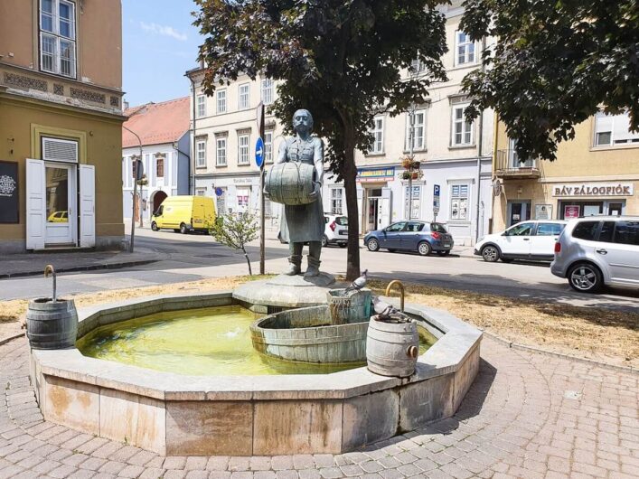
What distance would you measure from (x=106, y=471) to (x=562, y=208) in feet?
78.9

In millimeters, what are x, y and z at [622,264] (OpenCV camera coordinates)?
(6703, 550, 10719)

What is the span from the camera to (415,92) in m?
11.4

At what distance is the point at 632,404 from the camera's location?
13.8 ft

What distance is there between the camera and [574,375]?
16.1ft

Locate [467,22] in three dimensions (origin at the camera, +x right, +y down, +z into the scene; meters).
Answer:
(2.82, -4.14, 9.23)

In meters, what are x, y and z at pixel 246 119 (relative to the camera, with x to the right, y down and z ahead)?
(-5.66, -9.26, 37.44)

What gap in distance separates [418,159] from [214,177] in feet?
62.5

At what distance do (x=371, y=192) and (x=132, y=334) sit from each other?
25.9 meters

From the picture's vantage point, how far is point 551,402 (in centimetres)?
419

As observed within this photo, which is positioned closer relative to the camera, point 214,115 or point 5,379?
point 5,379

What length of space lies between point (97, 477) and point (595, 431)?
3.47m

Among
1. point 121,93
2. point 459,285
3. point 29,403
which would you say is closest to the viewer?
point 29,403

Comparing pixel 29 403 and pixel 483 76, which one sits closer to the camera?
pixel 29 403

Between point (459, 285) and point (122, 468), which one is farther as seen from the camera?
point (459, 285)

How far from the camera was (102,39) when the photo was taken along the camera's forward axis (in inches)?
668

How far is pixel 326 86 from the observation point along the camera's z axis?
9.86 meters

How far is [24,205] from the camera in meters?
15.0

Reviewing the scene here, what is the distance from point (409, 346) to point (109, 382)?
202 centimetres

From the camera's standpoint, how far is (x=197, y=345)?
512 cm

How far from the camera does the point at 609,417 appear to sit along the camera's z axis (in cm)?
391

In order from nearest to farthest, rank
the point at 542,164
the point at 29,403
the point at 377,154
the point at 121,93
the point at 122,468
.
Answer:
1. the point at 122,468
2. the point at 29,403
3. the point at 121,93
4. the point at 542,164
5. the point at 377,154

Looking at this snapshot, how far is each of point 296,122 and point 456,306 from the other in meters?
4.14
